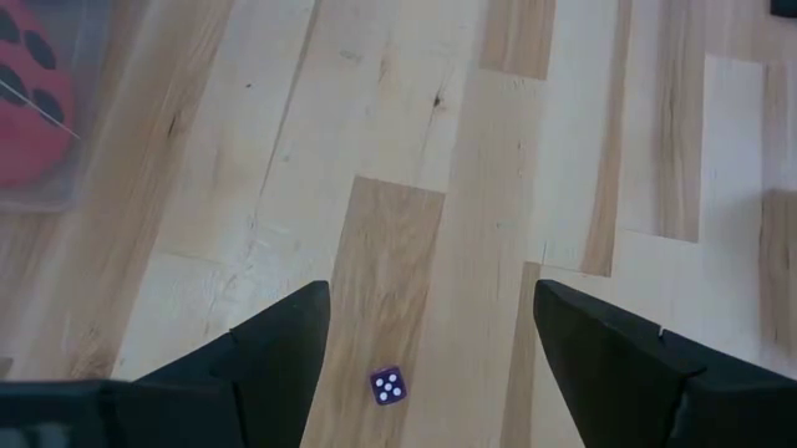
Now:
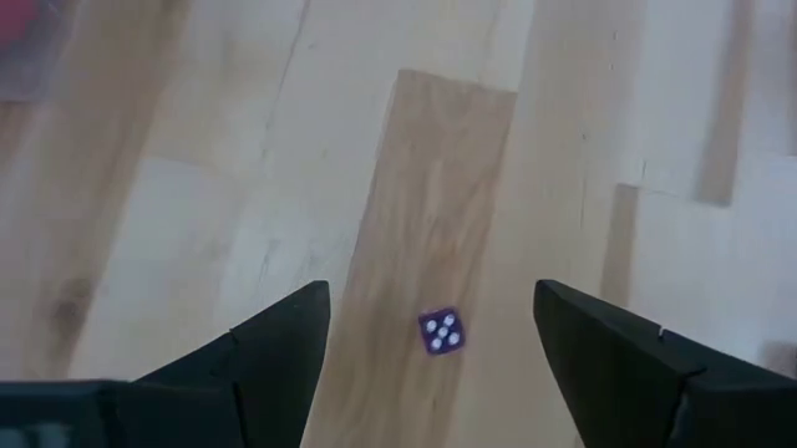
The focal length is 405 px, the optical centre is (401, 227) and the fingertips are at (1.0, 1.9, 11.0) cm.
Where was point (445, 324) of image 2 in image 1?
[389, 381]
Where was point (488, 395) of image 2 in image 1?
[427, 436]
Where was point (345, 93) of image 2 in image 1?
[313, 196]
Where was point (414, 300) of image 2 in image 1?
[367, 361]
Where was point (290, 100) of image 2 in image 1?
[270, 202]
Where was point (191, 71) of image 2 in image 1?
[190, 182]
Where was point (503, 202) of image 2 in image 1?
[437, 279]
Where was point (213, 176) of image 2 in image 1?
[209, 265]
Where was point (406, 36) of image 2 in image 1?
[359, 149]
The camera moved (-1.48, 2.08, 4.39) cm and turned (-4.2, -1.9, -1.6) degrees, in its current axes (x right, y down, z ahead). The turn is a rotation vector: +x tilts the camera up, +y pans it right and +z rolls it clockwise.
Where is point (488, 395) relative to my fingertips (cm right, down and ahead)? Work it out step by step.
Match in image 1: (427, 436)
Lens distortion: small
Corrected for the turn = (427, 436) rotated by (4.2, 1.9, 1.6) degrees = (434, 401)
Shift in x = 434 - 488 = -54 px
Pixels from centre = 434 - 401 = 33 px
Depth = (focal length * move right - pixels from centre * move ahead) / shift = (405 * (-1.48) - 33 * 4.39) / (-54) = (-599.4 - 144.87) / (-54) = -744.27 / (-54) = 13.8 cm
Right of the camera = (x - centre x) * depth / focal length = (488 - 401) * 13.8 / 405 = 3.0 cm
Down from the camera = (y - centre y) * depth / focal length = (395 - 227) * 13.8 / 405 = 5.7 cm
From the fingertips = (right, down, depth) - fingertips = (3.0, 5.7, 13.8) - (1.0, 1.9, 11.0) = (2.0, 3.8, 2.8) cm
Between the fingers? no
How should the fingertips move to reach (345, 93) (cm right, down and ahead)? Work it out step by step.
Match in image 1: (313, 196)
Lens distortion: small
Corrected for the turn = (313, 196) rotated by (4.2, 1.9, 1.6) degrees = (328, 164)
Shift in y = 164 - 93 = 71 px
Pixels from centre = 164 - 227 = -63 px
Depth = (focal length * move down - pixels from centre * move ahead) / shift = (405 * 2.08 - (-63) * 4.39) / 71 = (842.4 - (-276.57)) / 71 = 1118.97 / 71 = 15.8 cm
Right of the camera = (x - centre x) * depth / focal length = (345 - 401) * 15.8 / 405 = -2.2 cm
Down from the camera = (y - centre y) * depth / focal length = (93 - 227) * 15.8 / 405 = -5.2 cm
From the fingertips = (right, down, depth) - fingertips = (-2.2, -5.2, 15.8) - (1.0, 1.9, 11.0) = (-3.2, -7.1, 4.8) cm
Between the fingers? no
